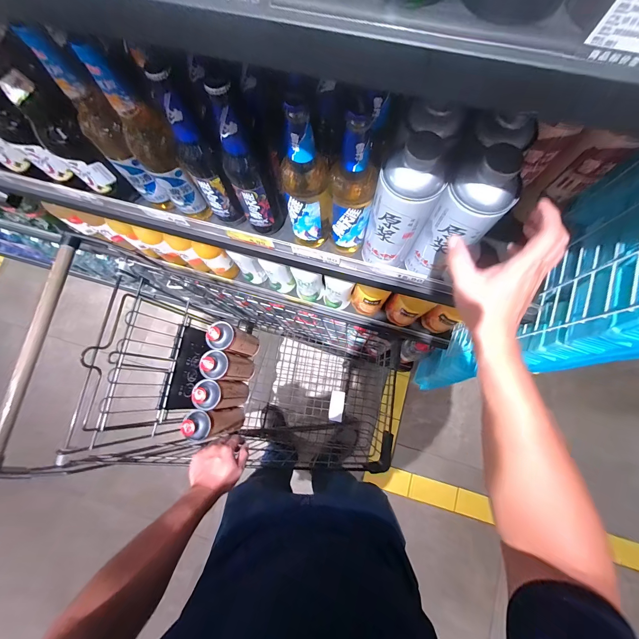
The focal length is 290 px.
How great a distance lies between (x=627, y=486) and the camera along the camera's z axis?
1.396 m

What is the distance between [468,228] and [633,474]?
187.1cm

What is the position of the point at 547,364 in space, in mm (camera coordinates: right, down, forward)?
(426, 84, 542)

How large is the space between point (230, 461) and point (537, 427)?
1.672 ft

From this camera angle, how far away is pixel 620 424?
147.6cm

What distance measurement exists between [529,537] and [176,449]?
693 mm

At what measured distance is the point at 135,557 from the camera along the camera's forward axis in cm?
37.8

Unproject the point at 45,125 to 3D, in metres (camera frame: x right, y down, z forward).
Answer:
(-0.408, -0.289, 0.433)

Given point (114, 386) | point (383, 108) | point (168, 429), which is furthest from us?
point (168, 429)

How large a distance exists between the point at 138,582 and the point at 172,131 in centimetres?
57.6

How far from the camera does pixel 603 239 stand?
41.6cm

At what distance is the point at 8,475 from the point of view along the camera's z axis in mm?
487

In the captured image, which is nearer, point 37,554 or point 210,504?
point 210,504

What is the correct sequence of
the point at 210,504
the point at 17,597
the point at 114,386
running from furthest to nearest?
1. the point at 17,597
2. the point at 114,386
3. the point at 210,504

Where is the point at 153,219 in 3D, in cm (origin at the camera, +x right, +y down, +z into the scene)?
(-32.5, -19.7, 56.9)

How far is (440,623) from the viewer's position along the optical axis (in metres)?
0.906

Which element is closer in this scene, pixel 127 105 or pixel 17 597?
pixel 127 105

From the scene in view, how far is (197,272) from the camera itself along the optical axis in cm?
90.8

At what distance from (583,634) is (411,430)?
106.5 centimetres

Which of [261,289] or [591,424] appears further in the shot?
[591,424]

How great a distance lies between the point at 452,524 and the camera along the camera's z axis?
0.996 metres

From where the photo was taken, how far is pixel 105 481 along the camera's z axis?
3.566 feet

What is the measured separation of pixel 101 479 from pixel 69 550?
21.0 centimetres
